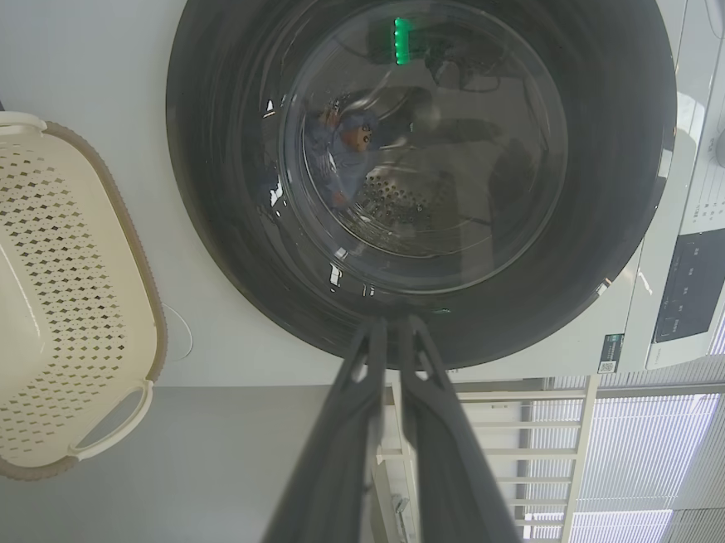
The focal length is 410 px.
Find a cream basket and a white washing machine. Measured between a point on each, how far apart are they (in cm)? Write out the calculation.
Cream basket: pixel (17, 330), depth ≈ 44.8 cm
White washing machine: pixel (401, 139), depth ≈ 44.3 cm
Difference across the image ≈ 48.5 cm
Depth difference = 44.8 - 44.3 = 0.5 cm
Total distance = √(difference across the image² + depth difference²) = √(48.5² + 0.5²) = 48.5 cm
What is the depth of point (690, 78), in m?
0.37
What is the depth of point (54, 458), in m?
0.35
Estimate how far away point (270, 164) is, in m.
0.42
